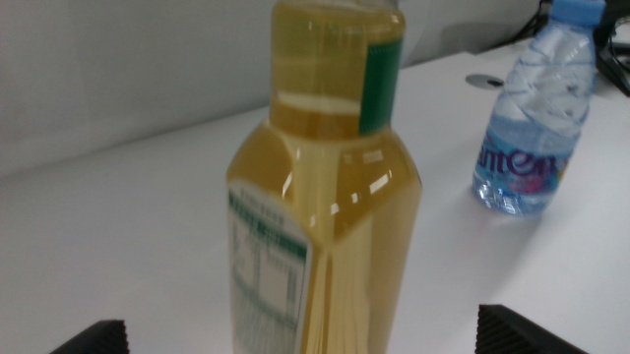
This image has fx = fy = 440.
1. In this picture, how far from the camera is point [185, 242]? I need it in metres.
0.279 metres.
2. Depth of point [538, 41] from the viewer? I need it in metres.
That's 0.292 metres.
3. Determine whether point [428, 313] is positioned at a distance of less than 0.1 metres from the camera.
no
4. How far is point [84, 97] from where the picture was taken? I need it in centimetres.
Roughly 34.1 centimetres from the viewpoint.
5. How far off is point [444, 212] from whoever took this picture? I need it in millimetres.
317 millimetres.
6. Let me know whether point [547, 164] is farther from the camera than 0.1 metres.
yes
